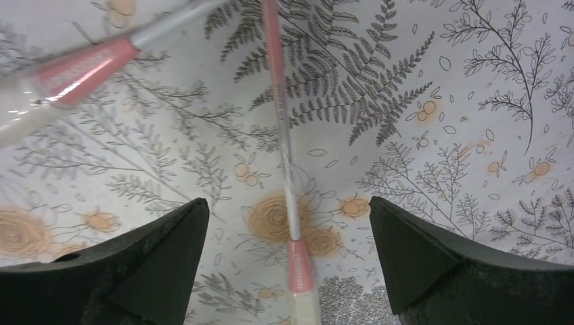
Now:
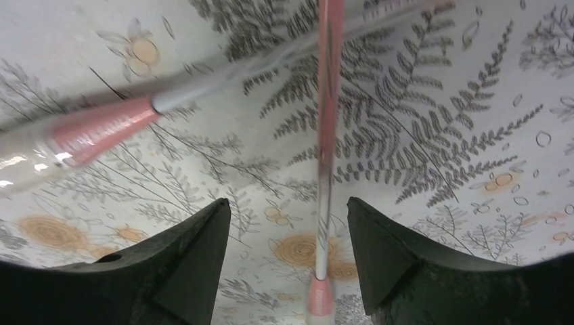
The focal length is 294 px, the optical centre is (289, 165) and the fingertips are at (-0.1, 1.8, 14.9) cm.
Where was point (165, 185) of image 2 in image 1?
[137, 149]
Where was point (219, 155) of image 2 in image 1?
[188, 105]
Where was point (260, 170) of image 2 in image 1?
[225, 119]
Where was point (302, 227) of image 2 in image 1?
[271, 186]
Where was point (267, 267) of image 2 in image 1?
[244, 249]
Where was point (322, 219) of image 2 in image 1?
[287, 172]
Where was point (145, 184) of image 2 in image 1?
[118, 149]
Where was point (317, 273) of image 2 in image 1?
[292, 234]
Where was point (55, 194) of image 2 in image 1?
[23, 174]
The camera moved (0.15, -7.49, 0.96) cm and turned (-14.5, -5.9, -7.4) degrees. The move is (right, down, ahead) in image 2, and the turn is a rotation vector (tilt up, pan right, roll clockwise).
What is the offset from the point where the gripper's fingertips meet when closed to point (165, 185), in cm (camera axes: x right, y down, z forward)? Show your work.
Match in image 1: (137, 149)
Lens distortion: small
Corrected for the turn = (137, 149) rotated by (14.5, 5.9, 7.4) degrees = (175, 56)
Disparity in y = 56 - 185 = -129 px
Pixels from centre = 56 - 165 = -109 px
Depth = (focal length · move down - pixels from centre · move ahead) / disparity = (294 · (-7.49) - (-109) · 0.96) / (-129) = (-2202.06 - (-104.64)) / (-129) = -2097.42 / (-129) = 16.3 cm
Right of the camera = (x - centre x) · depth / focal length = (165 - 289) · 16.3 / 294 = -6.9 cm
Down from the camera = (y - centre y) · depth / focal length = (185 - 165) · 16.3 / 294 = 1.1 cm
From the fingertips = (right, down, depth) - fingertips = (-6.9, 1.1, 16.3) - (-0.1, 1.8, 14.9) = (-6.8, -0.7, 1.4) cm
Between the fingers? no
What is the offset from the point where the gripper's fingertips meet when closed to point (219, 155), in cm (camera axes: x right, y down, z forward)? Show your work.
Match in image 1: (188, 105)
Lens distortion: small
Corrected for the turn = (188, 105) rotated by (14.5, 5.9, 7.4) degrees = (227, 13)
Disparity in y = 13 - 155 = -142 px
Pixels from centre = 13 - 165 = -152 px
Depth = (focal length · move down - pixels from centre · move ahead) / disparity = (294 · (-7.49) - (-152) · 0.96) / (-142) = (-2202.06 - (-145.92)) / (-142) = -2056.14 / (-142) = 14.5 cm
Right of the camera = (x - centre x) · depth / focal length = (219 - 289) · 14.5 / 294 = -3.5 cm
Down from the camera = (y - centre y) · depth / focal length = (155 - 165) · 14.5 / 294 = -0.5 cm
From the fingertips = (right, down, depth) - fingertips = (-3.5, -0.5, 14.5) - (-0.1, 1.8, 14.9) = (-3.4, -2.3, -0.4) cm
Between the fingers? no
